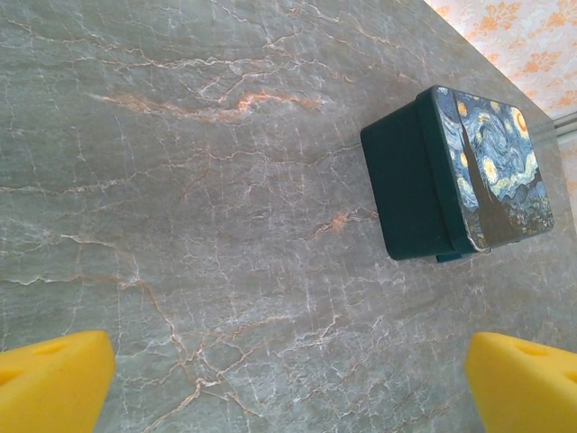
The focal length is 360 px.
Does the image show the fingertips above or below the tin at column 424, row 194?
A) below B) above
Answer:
A
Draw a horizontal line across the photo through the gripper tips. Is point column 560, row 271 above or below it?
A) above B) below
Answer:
A
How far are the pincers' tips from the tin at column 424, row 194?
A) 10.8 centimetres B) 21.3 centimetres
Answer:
B
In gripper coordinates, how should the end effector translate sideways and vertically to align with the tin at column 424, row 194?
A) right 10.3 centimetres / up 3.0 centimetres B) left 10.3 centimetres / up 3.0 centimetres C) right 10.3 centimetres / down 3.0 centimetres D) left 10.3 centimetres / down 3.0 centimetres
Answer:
C
